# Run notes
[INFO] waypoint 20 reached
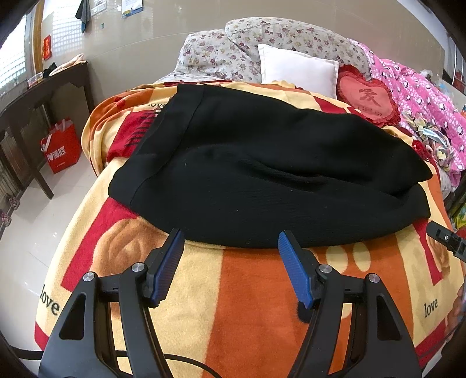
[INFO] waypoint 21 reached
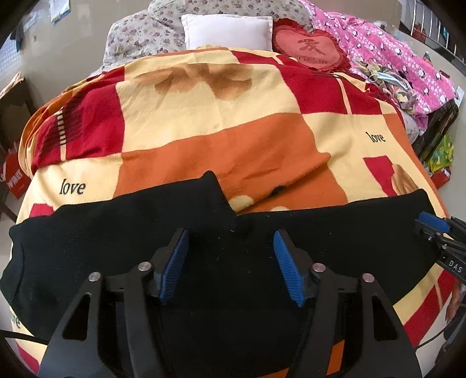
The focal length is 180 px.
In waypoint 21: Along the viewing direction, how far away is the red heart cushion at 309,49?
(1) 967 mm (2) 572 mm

(2)

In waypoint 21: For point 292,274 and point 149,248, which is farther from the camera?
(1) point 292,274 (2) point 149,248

(2)

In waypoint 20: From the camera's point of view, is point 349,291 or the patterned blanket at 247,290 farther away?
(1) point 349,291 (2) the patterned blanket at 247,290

(2)

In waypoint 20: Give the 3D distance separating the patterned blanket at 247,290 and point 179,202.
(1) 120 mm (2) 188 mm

(1)

